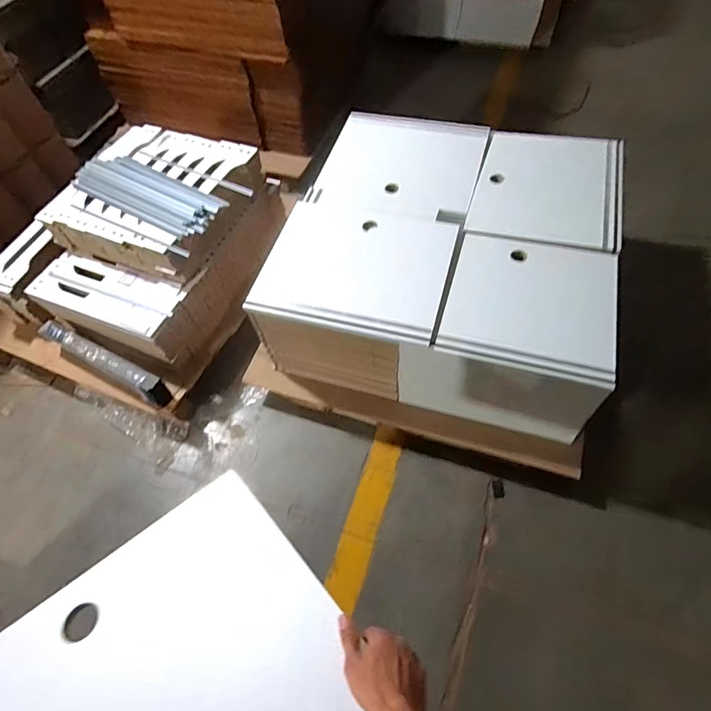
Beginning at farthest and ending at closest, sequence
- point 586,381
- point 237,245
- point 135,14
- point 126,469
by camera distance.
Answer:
point 135,14, point 237,245, point 126,469, point 586,381

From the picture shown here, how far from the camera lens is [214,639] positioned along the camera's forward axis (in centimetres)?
63.0

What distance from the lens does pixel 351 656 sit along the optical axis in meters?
0.531

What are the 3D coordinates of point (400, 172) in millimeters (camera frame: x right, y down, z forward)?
(169, -683, 1679)

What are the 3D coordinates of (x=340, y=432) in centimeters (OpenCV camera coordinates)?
(-5.6, 28.9, 168.4)

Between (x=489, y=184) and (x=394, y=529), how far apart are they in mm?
1245

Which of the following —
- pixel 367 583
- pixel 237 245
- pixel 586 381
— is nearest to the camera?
pixel 586 381

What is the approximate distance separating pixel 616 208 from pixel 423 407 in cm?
91.1

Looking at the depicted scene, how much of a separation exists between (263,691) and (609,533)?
1.418 metres

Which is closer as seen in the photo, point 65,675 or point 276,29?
point 65,675

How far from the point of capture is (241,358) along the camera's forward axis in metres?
1.803

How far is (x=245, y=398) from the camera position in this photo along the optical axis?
179.1 cm

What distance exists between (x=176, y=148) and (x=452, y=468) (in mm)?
1616

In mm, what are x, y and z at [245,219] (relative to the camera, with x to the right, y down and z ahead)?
(-443, -548, 1805)

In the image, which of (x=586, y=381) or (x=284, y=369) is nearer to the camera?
(x=586, y=381)

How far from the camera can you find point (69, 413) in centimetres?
178.4

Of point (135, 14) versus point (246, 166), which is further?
point (135, 14)

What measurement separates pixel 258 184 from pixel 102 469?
1.242 meters

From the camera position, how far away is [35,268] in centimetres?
172.8

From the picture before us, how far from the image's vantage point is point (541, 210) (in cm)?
153.5

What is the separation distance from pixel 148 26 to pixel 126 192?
1.060 m

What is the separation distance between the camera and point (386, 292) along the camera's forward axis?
4.526 feet

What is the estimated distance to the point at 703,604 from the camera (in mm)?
1322
